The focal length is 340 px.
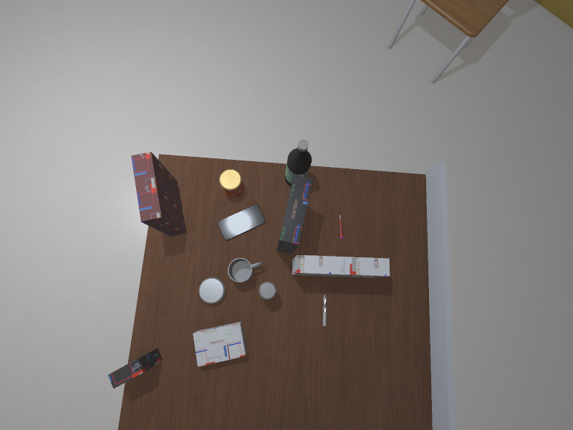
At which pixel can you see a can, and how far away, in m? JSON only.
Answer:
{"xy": [212, 290], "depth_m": 1.107}

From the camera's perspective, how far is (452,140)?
219.6 centimetres

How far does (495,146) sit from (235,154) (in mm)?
1688

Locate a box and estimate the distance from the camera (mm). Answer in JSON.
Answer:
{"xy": [295, 214], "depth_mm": 912}

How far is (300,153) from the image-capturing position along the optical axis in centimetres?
97.4

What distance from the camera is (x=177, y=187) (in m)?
1.19

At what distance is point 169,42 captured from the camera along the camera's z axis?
223.8cm

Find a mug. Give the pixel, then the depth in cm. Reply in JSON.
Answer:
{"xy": [241, 269], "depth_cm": 115.6}

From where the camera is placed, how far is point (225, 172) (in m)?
1.11

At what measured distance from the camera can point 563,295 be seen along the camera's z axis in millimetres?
2022

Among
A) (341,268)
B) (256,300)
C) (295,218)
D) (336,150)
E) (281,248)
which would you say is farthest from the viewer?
(336,150)

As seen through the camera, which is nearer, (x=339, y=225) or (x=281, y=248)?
(x=281, y=248)

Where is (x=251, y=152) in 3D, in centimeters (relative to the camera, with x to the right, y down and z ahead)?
(-22.2, -39.2, 210.9)

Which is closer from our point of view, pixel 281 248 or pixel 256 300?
pixel 281 248

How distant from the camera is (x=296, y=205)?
917 mm

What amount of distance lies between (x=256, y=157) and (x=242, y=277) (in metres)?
1.11

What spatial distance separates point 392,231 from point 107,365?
1.65 meters

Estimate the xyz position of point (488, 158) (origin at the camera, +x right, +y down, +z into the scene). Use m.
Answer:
(1.305, -0.364, 2.182)

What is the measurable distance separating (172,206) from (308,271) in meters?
0.47

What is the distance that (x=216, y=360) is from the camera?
1.04 meters
